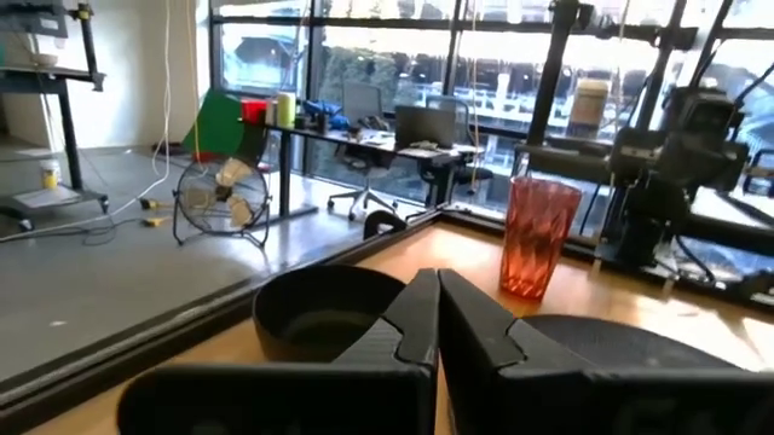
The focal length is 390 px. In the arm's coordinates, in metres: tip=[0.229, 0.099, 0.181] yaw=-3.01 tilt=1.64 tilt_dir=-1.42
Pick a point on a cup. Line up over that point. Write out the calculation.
Cup: at (544, 204)
Where the gripper would land: below the picture
Gap right in the picture ≈ 0.193 m
Gap up in the picture ≈ 0.391 m
Picture right, in the arm's axes = (cos(yaw), sin(yaw)) = (cos(-3.01), sin(-3.01)) = (-0.991, -0.131)
Picture up, in the arm's axes = (-sin(yaw), cos(yaw)) = (0.131, -0.991)
Move = gap right · picture right + gap up · picture up = 0.193 · (-0.991, -0.131) + 0.391 · (0.131, -0.991) = (-0.140, -0.413) m
Goal = tip + move = (0.229, 0.099) + (-0.140, -0.413) = (0.089, -0.314) m
Distance to move = √((-0.140)² + (-0.413)²) = 0.436 m
Already lined up (within 0.02 m)? 0.436 ≥ 0.02, so no
